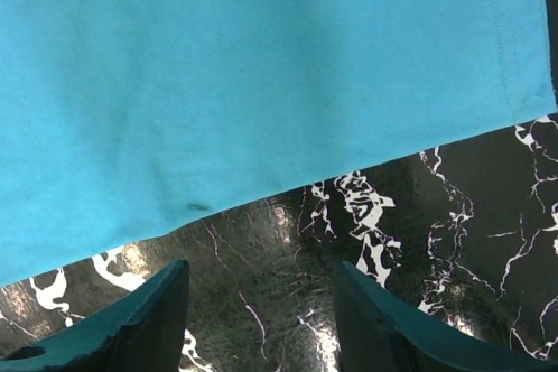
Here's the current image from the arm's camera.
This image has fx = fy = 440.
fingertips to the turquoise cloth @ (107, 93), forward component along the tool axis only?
0.090 m.
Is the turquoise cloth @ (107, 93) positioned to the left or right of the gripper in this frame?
Left.
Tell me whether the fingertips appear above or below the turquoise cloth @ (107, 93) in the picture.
Below.
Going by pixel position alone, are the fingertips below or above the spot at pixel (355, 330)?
Above.
